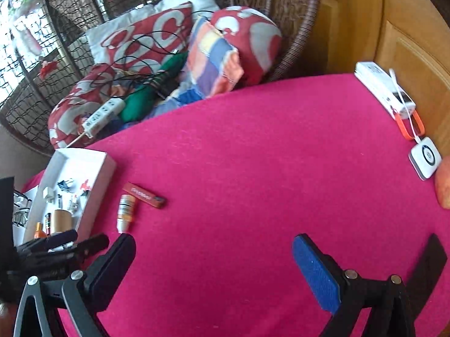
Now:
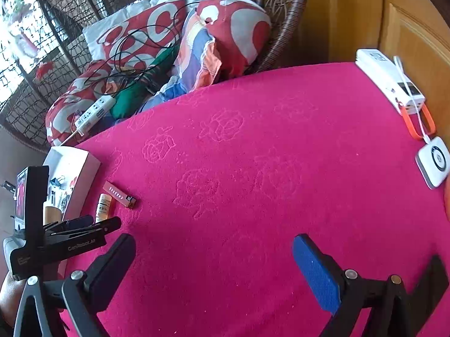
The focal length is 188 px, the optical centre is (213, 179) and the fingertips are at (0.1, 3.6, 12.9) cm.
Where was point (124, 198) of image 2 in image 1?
[151, 199]
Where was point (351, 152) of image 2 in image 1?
[353, 154]
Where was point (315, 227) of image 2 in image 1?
[323, 225]
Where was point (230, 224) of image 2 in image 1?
[249, 225]
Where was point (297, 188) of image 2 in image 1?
[309, 188]
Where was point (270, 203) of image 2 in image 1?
[285, 203]
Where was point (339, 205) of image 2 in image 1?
[344, 202]
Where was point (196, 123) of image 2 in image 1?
[219, 127]
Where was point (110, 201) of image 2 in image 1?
[133, 202]
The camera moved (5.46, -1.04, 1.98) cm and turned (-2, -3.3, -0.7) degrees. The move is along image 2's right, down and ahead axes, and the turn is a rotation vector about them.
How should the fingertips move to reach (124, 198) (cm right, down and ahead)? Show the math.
In image 1: (151, 199)
Lens distortion: too large to triangulate
Estimated depth ~ 25.4 cm
Right of the camera ~ -13.3 cm
Down from the camera ~ 3.0 cm
Offset = (right, down, depth) - fingertips = (-13.3, 3.0, 25.4) - (0.1, 3.6, 12.9) = (-13.4, -0.6, 12.5) cm
Is that point where the fingertips would close? no
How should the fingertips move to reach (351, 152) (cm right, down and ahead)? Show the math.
In image 1: (353, 154)
Lens distortion: too large to triangulate
Estimated depth ~ 19.2 cm
Right of the camera ~ 17.6 cm
Down from the camera ~ -3.5 cm
Offset = (right, down, depth) - fingertips = (17.6, -3.5, 19.2) - (0.1, 3.6, 12.9) = (17.5, -7.1, 6.3) cm
Is that point where the fingertips would close? no
